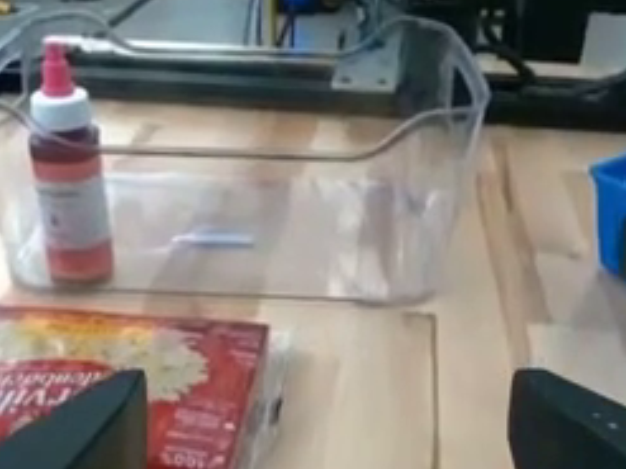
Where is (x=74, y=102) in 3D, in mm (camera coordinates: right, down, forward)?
(-111, -61, 375)

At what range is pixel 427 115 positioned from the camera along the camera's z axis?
0.365 metres

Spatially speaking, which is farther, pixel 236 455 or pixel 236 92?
pixel 236 92

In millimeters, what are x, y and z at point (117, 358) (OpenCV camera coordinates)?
(-81, 52, 335)

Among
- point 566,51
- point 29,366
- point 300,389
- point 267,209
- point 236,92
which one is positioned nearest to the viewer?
point 29,366

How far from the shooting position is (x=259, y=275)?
0.411m

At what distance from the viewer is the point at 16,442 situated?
0.259ft

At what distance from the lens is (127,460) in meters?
0.090

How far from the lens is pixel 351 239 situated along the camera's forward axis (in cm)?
39.9

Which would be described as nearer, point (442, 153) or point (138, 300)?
point (442, 153)

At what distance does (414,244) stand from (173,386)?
0.142 meters

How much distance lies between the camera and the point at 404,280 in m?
0.414

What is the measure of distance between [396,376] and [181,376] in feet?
0.324

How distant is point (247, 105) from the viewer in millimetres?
671

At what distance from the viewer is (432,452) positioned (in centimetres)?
32.6

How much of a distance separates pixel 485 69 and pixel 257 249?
1.169 feet

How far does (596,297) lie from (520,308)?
43mm

